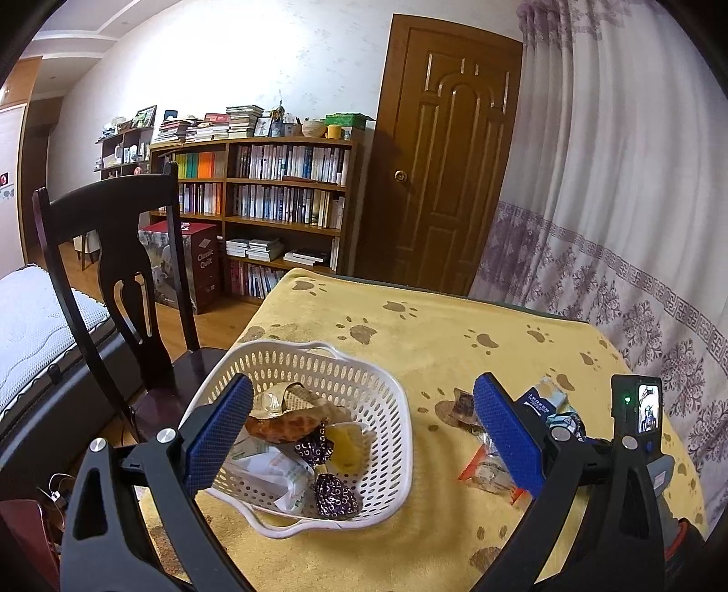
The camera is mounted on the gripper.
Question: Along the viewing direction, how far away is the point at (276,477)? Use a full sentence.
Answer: The depth of the point at (276,477) is 0.171 m.

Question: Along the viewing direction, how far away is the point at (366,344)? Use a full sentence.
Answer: The depth of the point at (366,344) is 0.395 m.

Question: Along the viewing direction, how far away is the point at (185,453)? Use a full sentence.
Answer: The depth of the point at (185,453) is 0.059 m.

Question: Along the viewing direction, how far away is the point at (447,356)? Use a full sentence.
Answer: The depth of the point at (447,356) is 0.402 m.

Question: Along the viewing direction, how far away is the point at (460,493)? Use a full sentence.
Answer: The depth of the point at (460,493) is 0.212 m.

